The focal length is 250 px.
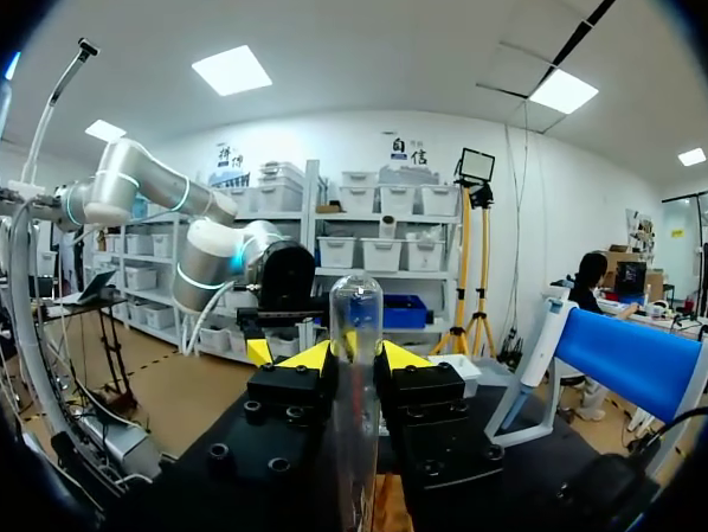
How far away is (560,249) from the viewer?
7.064 feet

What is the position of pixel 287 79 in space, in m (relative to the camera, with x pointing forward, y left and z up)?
(1.778, 0.630, 1.703)

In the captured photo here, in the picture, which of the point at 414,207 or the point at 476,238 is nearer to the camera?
the point at 414,207

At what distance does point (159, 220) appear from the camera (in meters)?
2.048

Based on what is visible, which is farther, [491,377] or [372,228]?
[372,228]

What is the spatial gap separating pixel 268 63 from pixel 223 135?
1348 millimetres

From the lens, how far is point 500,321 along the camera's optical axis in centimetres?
224.1

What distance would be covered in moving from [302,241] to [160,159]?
2949mm

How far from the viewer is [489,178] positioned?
61.49 inches

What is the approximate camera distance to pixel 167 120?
2092 mm

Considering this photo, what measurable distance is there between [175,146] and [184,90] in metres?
1.259

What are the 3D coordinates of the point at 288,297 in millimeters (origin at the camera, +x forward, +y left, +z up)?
(314, 85, -42)

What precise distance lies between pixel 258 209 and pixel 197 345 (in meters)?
1.474

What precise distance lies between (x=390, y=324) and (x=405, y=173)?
56.53 inches

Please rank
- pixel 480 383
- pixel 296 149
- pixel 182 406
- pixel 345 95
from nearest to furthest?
pixel 480 383, pixel 182 406, pixel 345 95, pixel 296 149

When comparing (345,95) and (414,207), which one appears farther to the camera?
(345,95)

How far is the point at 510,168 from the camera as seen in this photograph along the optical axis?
2.181 metres

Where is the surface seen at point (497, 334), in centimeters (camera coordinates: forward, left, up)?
(224.6, -150.2, -74.1)

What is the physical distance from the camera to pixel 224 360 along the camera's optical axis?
205.6cm

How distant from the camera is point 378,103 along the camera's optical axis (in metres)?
2.188

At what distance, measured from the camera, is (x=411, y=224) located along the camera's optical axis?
79.30 inches

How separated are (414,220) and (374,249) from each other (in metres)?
0.371

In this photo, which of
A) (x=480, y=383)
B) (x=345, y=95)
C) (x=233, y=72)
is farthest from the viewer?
(x=345, y=95)
